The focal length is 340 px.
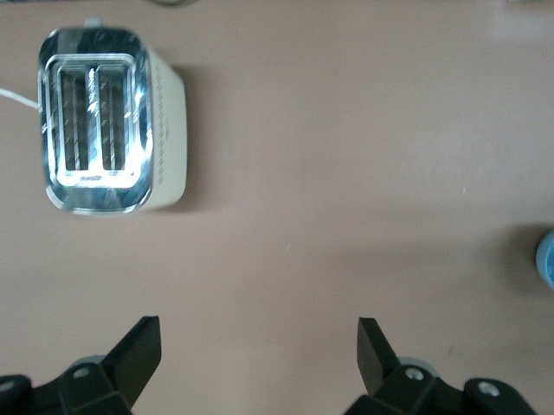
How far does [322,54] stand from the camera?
60.0 cm

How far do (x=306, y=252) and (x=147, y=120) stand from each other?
35.3cm

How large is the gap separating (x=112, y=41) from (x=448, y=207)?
0.601m

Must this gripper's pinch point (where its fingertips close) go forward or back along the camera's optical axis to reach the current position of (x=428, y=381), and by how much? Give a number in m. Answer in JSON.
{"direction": "back", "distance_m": 0.064}

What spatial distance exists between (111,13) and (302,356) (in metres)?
0.730

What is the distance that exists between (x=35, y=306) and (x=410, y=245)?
0.733m

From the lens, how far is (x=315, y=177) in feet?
2.025

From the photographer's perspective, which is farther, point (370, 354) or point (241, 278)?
point (241, 278)

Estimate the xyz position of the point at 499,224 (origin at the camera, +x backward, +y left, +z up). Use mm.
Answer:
(-617, -407, -24)

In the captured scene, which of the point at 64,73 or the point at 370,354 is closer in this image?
the point at 370,354

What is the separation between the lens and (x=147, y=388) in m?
0.659

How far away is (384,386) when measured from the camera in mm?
100

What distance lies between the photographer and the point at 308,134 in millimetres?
611

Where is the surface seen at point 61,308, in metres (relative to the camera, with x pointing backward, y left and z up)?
(-0.649, 0.427, -0.190)

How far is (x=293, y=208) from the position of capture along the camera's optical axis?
2.043 feet

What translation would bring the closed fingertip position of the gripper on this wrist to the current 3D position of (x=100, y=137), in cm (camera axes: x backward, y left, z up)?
(-29.6, 23.7, 16.4)

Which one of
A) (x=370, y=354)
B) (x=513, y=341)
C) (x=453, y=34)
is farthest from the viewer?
(x=513, y=341)

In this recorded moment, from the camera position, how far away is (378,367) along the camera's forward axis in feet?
0.381

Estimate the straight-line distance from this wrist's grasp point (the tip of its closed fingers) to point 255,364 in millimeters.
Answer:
541

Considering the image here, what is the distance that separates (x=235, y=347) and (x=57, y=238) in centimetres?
40.0

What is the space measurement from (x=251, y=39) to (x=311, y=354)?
1.962 ft

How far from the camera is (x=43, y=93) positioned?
1.474ft

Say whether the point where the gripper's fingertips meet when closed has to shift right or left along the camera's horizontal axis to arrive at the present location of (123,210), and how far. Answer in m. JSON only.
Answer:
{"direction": "left", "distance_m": 0.203}

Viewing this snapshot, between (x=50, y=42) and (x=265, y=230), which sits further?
(x=265, y=230)

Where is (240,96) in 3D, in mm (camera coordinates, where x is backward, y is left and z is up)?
(-609, 72, 209)

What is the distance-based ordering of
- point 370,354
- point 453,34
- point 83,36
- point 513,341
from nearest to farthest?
1. point 370,354
2. point 83,36
3. point 453,34
4. point 513,341

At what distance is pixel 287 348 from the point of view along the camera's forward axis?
64.6 cm
